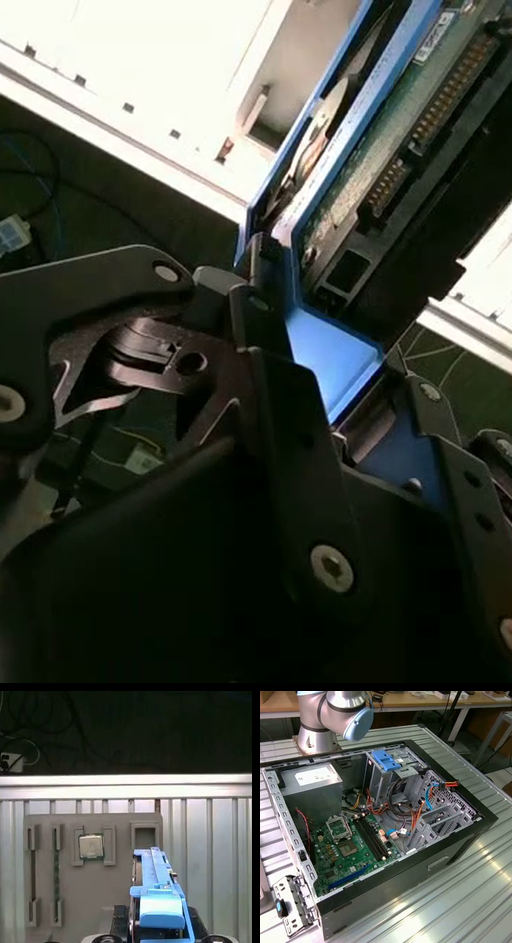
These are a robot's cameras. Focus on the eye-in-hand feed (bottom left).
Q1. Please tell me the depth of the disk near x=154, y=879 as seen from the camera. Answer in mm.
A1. 172

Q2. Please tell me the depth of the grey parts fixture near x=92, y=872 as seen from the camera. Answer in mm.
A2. 472

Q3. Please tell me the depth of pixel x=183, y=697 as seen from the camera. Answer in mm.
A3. 1261

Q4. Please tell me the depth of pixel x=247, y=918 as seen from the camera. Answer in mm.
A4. 480

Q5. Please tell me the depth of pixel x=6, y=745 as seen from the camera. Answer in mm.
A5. 1299

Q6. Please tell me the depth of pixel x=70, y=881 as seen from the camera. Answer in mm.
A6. 474

